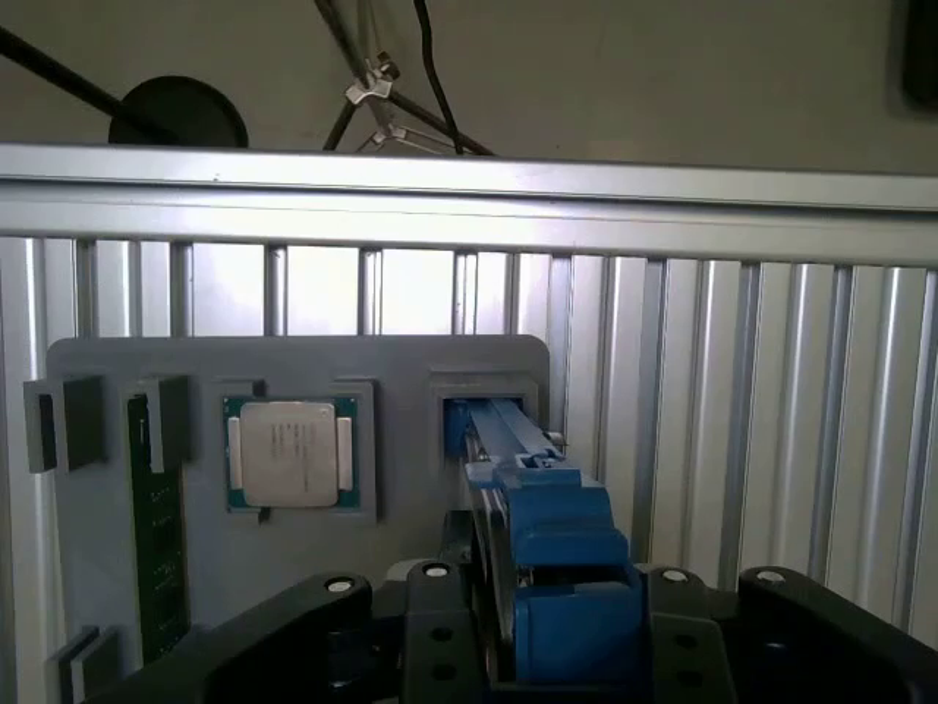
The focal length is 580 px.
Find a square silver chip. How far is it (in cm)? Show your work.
Location: (287, 436)
Opposite edges: (288, 402), (288, 506)
Apparent size = 506 − 402 = 104 px
Physical size ≈ 4.1 cm
Depth = focal length × physical size / apparent size = 580 × 4.1 / 104 = 22.9 cm
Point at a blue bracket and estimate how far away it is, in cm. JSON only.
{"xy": [578, 622], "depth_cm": 9.9}
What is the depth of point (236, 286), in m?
0.240
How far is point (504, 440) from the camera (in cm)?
16.6
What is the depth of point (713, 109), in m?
1.033
